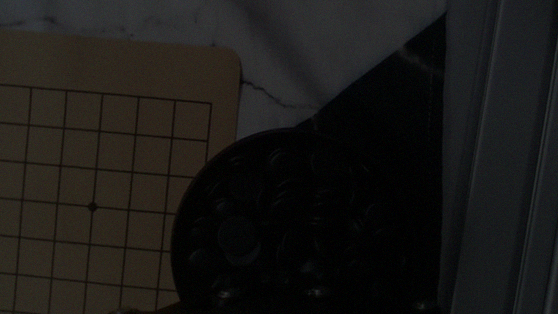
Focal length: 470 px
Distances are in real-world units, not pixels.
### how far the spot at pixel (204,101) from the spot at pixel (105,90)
63 millimeters

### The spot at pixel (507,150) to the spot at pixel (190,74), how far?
201 millimeters

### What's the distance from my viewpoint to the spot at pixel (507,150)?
291 millimeters

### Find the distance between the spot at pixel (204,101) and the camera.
294 millimeters

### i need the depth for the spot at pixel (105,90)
297 millimeters

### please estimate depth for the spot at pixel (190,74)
294 millimeters

